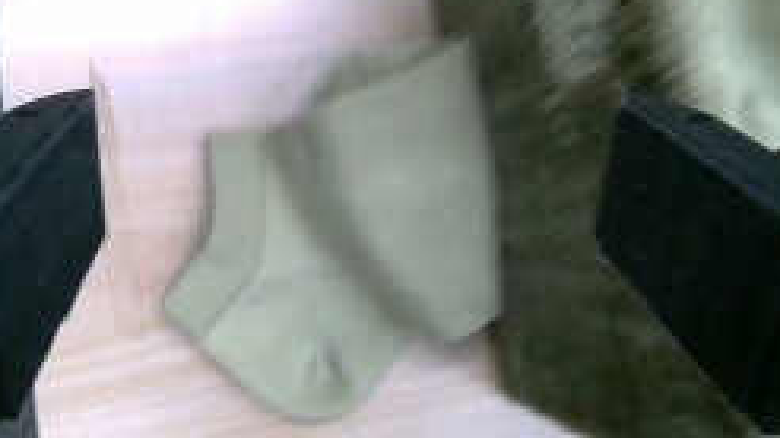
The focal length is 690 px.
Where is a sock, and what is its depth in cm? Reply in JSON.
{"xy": [344, 230], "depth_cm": 20.8}
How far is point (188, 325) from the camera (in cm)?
22.1
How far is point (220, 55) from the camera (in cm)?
23.9
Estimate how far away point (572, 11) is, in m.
0.17
